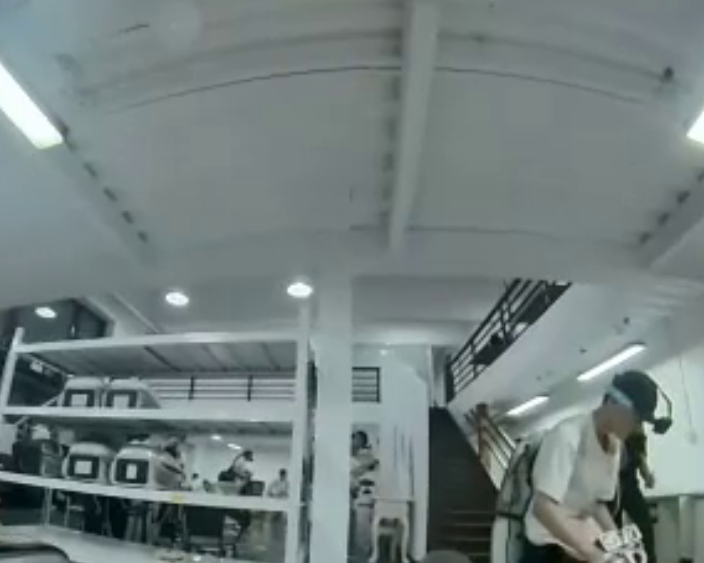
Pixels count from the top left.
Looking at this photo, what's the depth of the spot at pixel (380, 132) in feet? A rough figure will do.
7 ft
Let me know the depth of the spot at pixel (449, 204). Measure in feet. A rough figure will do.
9 ft
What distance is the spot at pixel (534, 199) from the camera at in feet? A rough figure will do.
9 ft
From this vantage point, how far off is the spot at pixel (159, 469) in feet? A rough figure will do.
6 ft
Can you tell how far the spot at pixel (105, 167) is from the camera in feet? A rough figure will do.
7 ft
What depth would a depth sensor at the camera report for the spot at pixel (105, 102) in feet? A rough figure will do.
6 ft
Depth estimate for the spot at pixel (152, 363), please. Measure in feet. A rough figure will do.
7 ft
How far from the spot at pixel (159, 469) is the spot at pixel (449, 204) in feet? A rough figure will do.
8 ft
